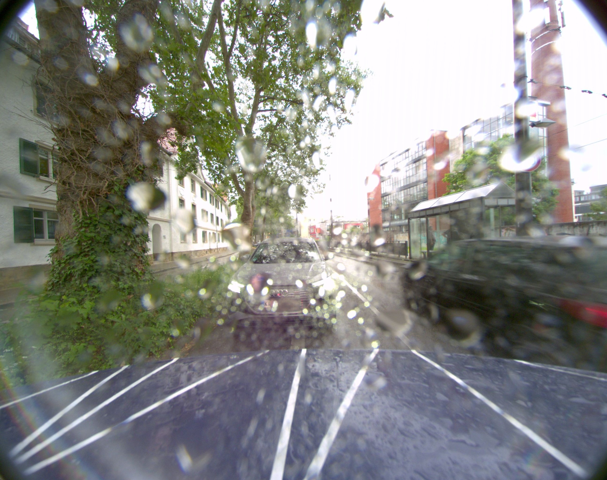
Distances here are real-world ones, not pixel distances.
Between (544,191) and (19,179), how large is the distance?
39.2 metres

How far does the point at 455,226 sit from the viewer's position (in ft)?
28.8

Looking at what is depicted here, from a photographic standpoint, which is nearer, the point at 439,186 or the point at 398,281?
the point at 398,281

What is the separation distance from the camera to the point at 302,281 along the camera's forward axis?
348 cm

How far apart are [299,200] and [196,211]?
14.7m

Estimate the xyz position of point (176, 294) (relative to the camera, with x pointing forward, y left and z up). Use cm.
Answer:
(588, 353, -143)

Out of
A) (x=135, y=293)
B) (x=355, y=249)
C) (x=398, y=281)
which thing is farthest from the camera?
(x=355, y=249)

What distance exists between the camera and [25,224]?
9.13 metres

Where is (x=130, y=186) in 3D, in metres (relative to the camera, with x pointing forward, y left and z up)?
(3.25, 2.66, 0.85)

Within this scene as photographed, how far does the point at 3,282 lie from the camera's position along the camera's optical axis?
8.37 metres

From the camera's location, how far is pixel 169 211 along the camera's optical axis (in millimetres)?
19970

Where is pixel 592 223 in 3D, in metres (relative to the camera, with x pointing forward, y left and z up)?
(11.10, -14.97, 0.98)

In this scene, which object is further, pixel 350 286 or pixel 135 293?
pixel 350 286

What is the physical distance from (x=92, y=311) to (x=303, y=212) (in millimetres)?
20532

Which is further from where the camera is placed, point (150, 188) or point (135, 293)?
point (150, 188)

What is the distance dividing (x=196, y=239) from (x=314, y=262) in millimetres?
24678

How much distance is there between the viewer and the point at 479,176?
24.2 m

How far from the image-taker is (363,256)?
17.0 m

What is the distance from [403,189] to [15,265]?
44193mm

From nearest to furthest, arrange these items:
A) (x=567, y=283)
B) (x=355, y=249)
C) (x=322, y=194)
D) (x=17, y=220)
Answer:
1. (x=567, y=283)
2. (x=17, y=220)
3. (x=322, y=194)
4. (x=355, y=249)

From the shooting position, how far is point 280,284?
334cm

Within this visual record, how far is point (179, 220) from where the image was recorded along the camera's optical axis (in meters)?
21.4

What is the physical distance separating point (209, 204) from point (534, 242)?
34.9 metres
